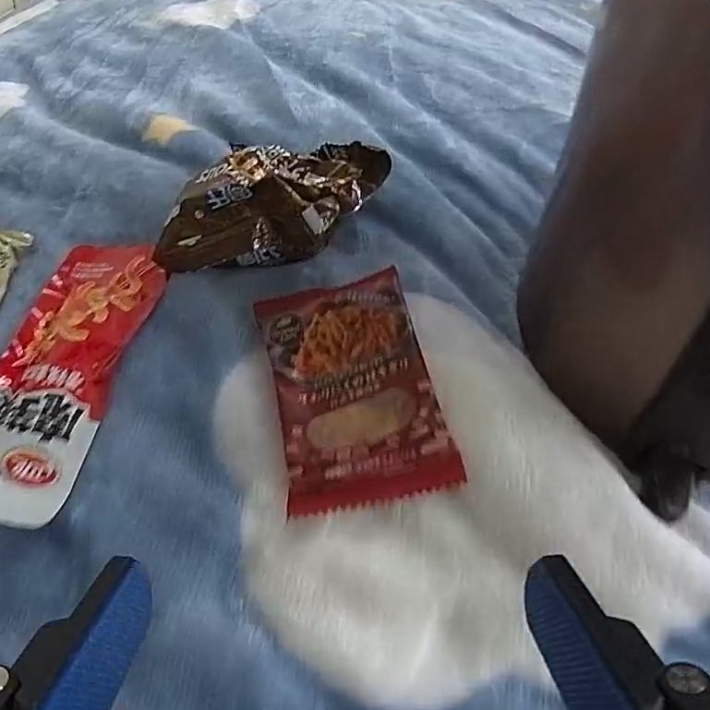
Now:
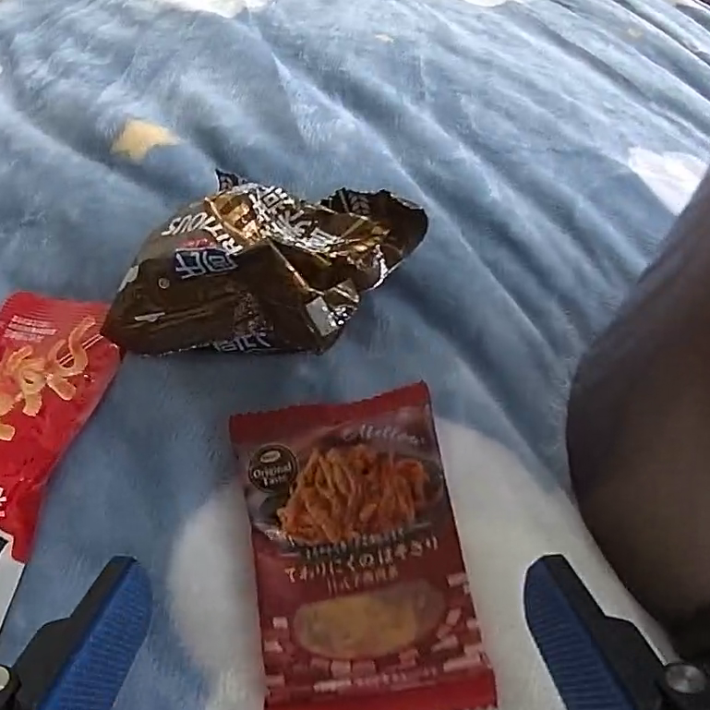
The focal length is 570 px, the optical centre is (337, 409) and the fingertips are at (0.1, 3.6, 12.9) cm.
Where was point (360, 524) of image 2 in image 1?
[352, 359]
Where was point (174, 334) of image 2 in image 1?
[207, 253]
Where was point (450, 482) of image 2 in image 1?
[416, 325]
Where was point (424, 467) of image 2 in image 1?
[395, 316]
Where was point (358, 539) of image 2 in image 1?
[351, 369]
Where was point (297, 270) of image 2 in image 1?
[295, 192]
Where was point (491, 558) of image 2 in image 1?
[453, 379]
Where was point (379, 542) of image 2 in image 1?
[366, 368]
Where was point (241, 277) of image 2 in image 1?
[255, 204]
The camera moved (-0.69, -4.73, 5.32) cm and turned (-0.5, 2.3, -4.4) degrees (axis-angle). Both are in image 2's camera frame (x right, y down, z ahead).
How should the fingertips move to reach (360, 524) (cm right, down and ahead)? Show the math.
In image 1: (352, 359)
Lens distortion: small
Corrected for the turn = (352, 359) rotated by (0.5, -2.3, 4.4) degrees = (333, 354)
Disparity in y = 354 − 524 = -170 px
Pixels from centre = 354 − 409 = -55 px
Depth = (focal length × move down − pixels from centre × move ahead) ÷ disparity = (570 × (-4.73) − (-55) × 5.32) ÷ (-170) = (-2696.1 − (-292.6)) ÷ (-170) = -2403.5 ÷ (-170) = 14.1 cm
Right of the camera = (x − centre x) × depth ÷ focal length = (360 − 337) × 14.1 ÷ 570 = 0.6 cm
Down from the camera = (y − centre y) × depth ÷ focal length = (524 − 409) × 14.1 ÷ 570 = 2.8 cm
From the fingertips = (right, down, depth) − fingertips = (0.6, 2.8, 14.1) − (0.1, 3.6, 12.9) = (0.5, -0.8, 1.2) cm
Between the fingers? maybe
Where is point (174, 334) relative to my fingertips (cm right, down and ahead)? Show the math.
In image 1: (207, 253)
Lens distortion: too large to triangulate
Depth ≈ 16.7 cm
Right of the camera ≈ -5.0 cm
Down from the camera ≈ -2.3 cm
From the fingertips = (right, down, depth) − fingertips = (-5.0, -2.3, 16.7) − (0.1, 3.6, 12.9) = (-5.1, -5.9, 3.8) cm
Between the fingers? no
